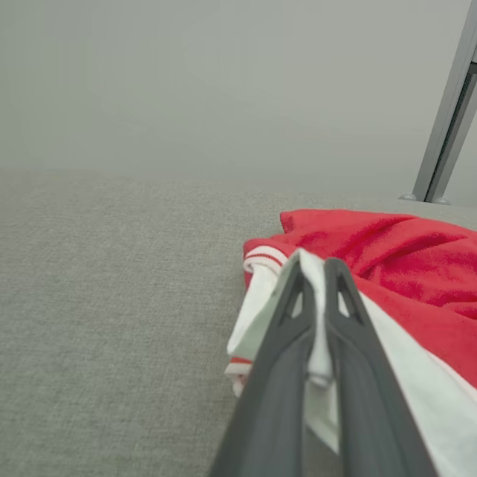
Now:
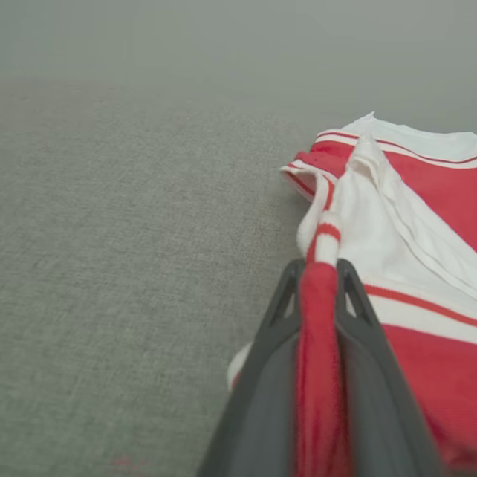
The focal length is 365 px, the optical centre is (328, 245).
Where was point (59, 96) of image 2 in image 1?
[0, 186]
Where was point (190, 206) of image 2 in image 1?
[108, 277]
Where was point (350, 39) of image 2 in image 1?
[278, 113]
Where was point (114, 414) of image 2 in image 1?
[25, 456]
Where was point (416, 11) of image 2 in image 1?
[332, 88]
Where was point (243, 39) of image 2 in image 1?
[182, 118]
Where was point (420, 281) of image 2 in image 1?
hidden
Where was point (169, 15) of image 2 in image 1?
[112, 101]
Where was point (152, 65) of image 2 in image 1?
[98, 145]
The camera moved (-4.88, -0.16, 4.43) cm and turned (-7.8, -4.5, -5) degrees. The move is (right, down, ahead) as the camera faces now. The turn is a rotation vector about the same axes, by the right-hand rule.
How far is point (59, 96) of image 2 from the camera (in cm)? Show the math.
In image 1: (0, 186)
Lens distortion: too large to triangulate
Depth by eye ≈ 30.6 cm
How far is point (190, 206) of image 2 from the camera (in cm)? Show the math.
In image 1: (108, 277)
Lens distortion: small
Corrected for the turn = (108, 277) rotated by (7.8, 4.5, 5) degrees = (145, 210)
Disparity in x = 145 − 190 = -45 px
Pixels from centre = 145 − 328 = -183 px
Depth = (focal length × move right − pixels from centre × move ahead) / disparity = (365 × (-4.88) − (-183) × 4.43) / (-45) = (-1781.2 − (-810.69)) / (-45) = -970.51 / (-45) = 21.6 cm
